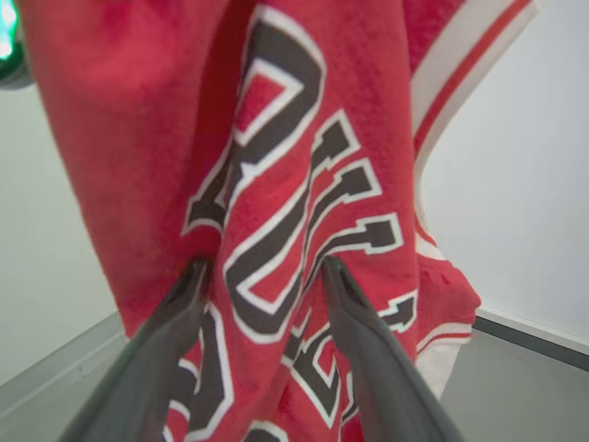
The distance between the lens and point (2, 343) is 16 inches.
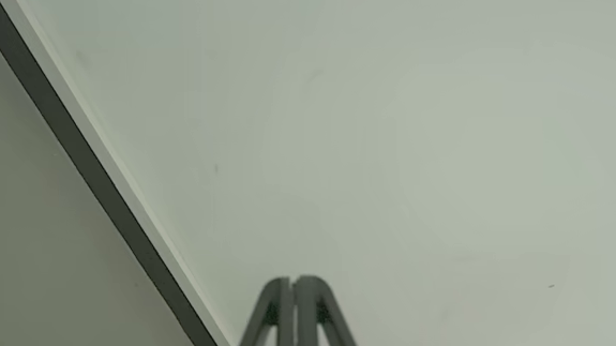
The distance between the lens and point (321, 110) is 27 inches.
